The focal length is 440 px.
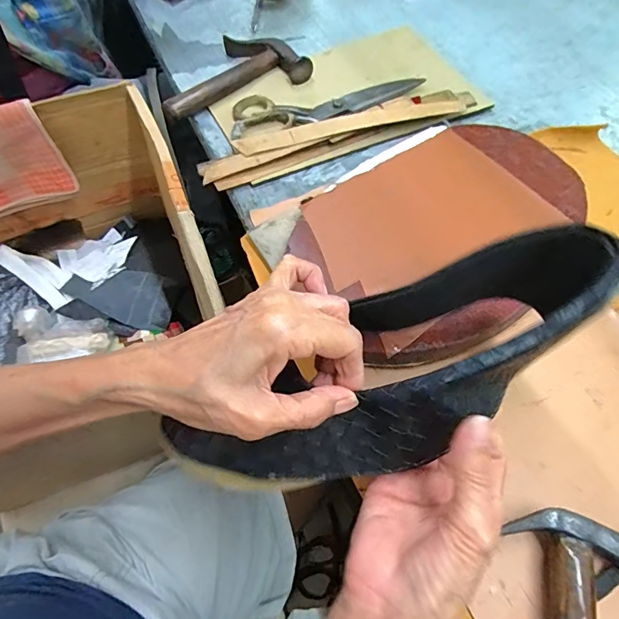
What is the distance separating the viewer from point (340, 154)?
0.474 meters

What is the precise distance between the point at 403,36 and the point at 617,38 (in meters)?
0.284

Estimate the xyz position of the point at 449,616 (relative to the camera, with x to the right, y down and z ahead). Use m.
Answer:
(0.063, 0.139, 0.193)

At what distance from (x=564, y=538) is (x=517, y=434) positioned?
2.91 inches

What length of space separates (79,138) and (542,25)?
2.051ft

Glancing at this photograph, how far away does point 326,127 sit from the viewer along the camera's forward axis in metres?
0.472

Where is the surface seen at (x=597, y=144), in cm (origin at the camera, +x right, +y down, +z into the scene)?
(31.1, -17.8, 46.7)

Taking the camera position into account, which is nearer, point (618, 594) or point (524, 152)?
point (618, 594)

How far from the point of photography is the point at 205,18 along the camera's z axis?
2.083ft

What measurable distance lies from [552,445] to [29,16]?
829mm

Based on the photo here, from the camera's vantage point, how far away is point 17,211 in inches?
22.75

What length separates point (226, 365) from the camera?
0.660ft

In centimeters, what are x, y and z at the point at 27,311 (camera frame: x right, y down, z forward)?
(-34.0, 0.3, 53.9)

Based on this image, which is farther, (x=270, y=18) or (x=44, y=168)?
(x=270, y=18)

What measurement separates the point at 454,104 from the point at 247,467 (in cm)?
44.4

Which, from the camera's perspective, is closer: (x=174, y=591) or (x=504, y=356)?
(x=504, y=356)

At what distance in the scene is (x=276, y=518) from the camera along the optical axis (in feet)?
1.520

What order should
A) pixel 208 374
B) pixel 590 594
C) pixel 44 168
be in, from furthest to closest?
pixel 44 168, pixel 590 594, pixel 208 374

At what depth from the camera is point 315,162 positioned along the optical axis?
469mm

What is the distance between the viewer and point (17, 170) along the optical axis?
1.763 ft

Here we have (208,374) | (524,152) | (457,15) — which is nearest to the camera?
(208,374)

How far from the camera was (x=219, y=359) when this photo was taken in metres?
0.203

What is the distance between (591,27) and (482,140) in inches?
13.16
